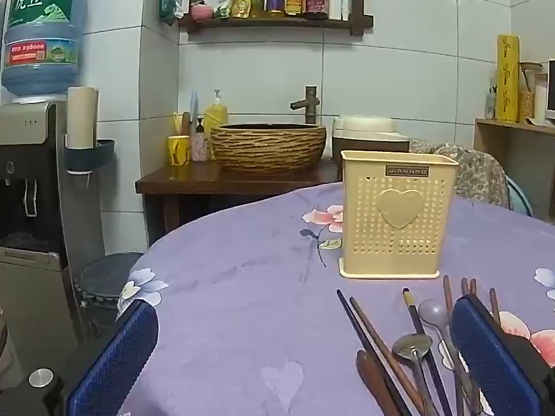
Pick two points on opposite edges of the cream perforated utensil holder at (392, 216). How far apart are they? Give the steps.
Real size ≈ 13.0 cm
Opposite edges: (343, 214), (447, 215)
Apparent size = √((447 − 343)² + (215 − 214)²) = 104 px
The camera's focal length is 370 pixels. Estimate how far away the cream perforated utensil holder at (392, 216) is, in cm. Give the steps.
Depth = focal length × real size ÷ apparent size = 370 × 13.0 ÷ 104 = 46.2 cm
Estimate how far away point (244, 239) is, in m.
0.57
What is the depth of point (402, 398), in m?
0.25
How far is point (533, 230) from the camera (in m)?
0.60
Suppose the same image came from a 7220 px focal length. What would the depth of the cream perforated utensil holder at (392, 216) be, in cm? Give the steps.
Depth = focal length × real size ÷ apparent size = 7220 × 13.0 ÷ 104 = 902.5 cm
